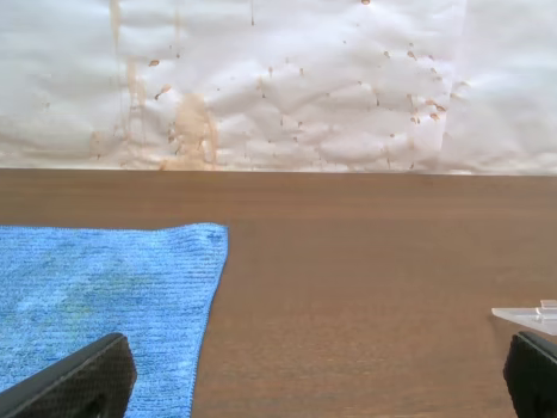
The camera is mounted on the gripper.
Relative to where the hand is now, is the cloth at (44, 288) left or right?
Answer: Left.
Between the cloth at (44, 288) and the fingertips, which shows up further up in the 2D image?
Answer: The cloth at (44, 288).
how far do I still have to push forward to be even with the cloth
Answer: Approx. 19.7cm.
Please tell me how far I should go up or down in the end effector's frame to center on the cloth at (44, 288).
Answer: 14.4cm down.
